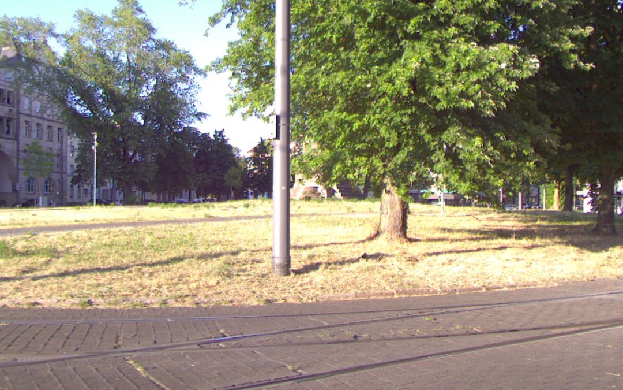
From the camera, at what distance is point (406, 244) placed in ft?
43.3

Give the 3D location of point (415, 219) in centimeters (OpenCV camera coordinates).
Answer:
(392, 90, 2260)

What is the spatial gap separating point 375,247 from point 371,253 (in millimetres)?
1244

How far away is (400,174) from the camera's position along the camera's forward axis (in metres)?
11.8

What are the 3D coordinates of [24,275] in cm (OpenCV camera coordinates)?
(-461, 124, 862)

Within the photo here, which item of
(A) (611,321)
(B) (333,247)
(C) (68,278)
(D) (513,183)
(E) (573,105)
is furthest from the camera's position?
(E) (573,105)

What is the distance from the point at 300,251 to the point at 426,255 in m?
2.60

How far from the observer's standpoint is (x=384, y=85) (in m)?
10.4

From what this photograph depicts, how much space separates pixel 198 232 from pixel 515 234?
9.39m

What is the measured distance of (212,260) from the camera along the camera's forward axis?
31.9 ft

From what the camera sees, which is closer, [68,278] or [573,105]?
[68,278]

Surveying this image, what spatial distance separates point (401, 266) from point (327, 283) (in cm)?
210

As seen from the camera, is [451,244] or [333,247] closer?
[333,247]

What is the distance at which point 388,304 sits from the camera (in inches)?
316

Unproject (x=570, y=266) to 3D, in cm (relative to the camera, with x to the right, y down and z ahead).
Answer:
(498, 134, 1189)

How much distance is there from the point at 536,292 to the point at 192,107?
59.6 m

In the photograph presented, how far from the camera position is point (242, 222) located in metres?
18.9

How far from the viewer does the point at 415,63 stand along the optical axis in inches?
401

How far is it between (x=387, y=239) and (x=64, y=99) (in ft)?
177

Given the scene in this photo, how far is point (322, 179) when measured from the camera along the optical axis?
15.2 m

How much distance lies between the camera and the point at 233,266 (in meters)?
9.72

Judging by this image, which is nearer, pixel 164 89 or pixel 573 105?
pixel 573 105

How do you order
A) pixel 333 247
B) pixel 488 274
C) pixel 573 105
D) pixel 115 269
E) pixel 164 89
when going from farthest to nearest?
1. pixel 164 89
2. pixel 573 105
3. pixel 333 247
4. pixel 488 274
5. pixel 115 269
